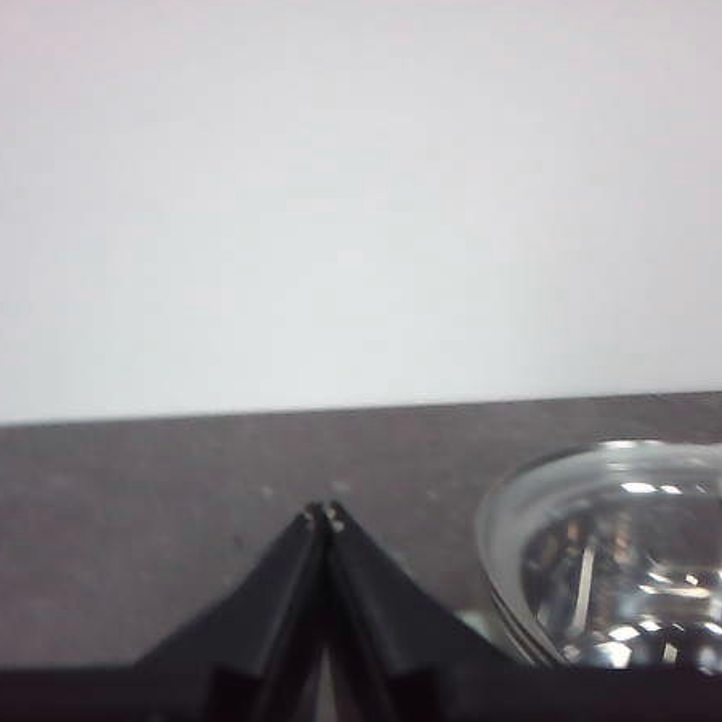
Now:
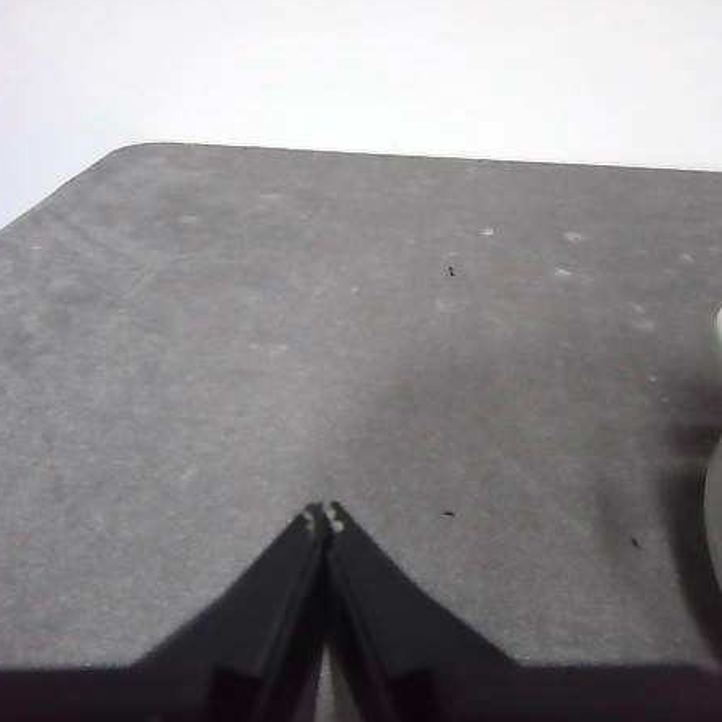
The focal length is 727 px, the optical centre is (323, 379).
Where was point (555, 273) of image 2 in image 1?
hidden
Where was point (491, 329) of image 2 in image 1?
hidden
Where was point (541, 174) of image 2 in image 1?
[308, 422]
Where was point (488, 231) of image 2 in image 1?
[268, 490]
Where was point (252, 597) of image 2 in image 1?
on the gripper
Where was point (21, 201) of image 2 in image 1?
out of view
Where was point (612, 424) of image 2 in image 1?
hidden
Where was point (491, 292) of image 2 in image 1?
hidden
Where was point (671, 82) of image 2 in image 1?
[397, 338]
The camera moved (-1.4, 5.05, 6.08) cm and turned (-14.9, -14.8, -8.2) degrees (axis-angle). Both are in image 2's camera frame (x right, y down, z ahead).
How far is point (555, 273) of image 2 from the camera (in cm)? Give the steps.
Match in image 1: hidden, so can't triangulate
Depth by eye ≈ 50.1 cm
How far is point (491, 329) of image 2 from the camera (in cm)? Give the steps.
Match in image 1: hidden, so can't triangulate
Depth by eye ≈ 43.4 cm
